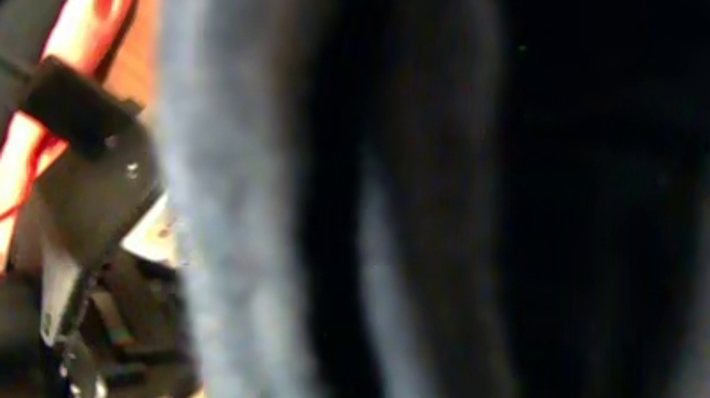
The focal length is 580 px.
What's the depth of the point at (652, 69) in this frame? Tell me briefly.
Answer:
From the lens, the point at (652, 69) is about 21 cm away.
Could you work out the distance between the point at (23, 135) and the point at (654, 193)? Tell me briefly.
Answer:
A string stretched from the point at (23, 135) to the point at (654, 193) would measure 32 cm.
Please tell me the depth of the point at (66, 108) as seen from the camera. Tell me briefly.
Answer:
From the viewpoint of this photo, the point at (66, 108) is 20 cm away.
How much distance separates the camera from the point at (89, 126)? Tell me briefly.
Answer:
The z-distance from the camera to the point at (89, 126) is 20 cm.
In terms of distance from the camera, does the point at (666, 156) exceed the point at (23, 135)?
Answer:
nope
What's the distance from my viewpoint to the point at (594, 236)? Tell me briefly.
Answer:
Relative to the camera, the point at (594, 236) sits at a depth of 21 cm.
